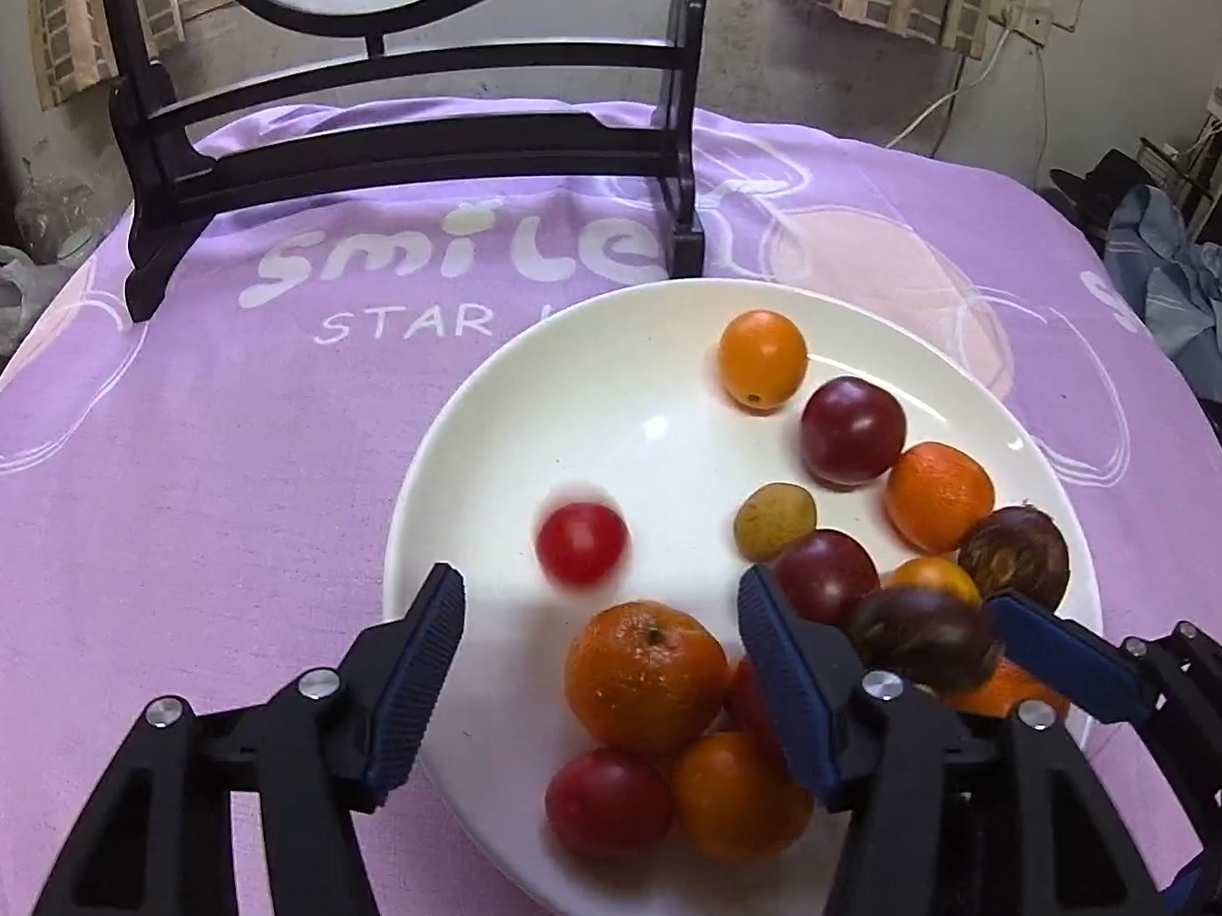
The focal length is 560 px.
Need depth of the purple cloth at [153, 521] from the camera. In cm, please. Roughly 17.7 cm.
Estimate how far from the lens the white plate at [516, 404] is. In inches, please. The white plate at [516, 404] sits about 7.8 in away.
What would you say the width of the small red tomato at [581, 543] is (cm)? Best guess: 2.9 cm.
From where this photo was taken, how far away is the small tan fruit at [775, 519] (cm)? About 16.9 cm from the camera.
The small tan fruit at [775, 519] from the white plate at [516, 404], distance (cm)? Roughly 9.8 cm.
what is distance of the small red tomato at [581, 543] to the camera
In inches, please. Maybe 6.5 in.
